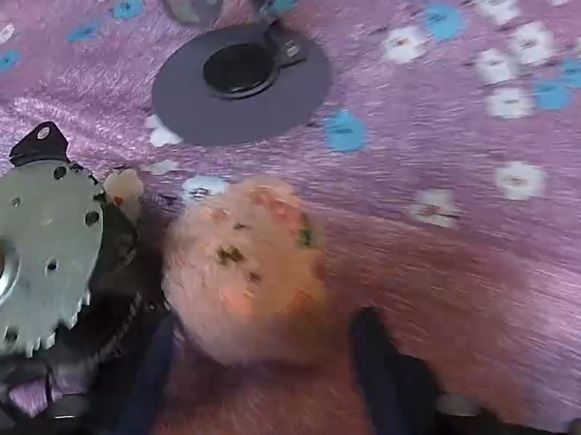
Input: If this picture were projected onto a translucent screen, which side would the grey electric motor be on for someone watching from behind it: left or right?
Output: Right
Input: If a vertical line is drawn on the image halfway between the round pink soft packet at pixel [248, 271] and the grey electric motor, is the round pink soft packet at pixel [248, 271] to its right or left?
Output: Right
